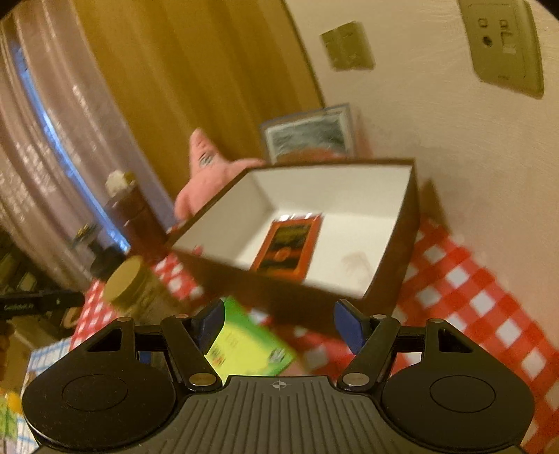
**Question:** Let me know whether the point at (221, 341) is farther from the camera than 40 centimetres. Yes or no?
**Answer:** no

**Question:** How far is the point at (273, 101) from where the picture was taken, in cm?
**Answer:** 62.3 centimetres

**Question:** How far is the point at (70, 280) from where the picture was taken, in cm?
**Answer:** 166.7 centimetres

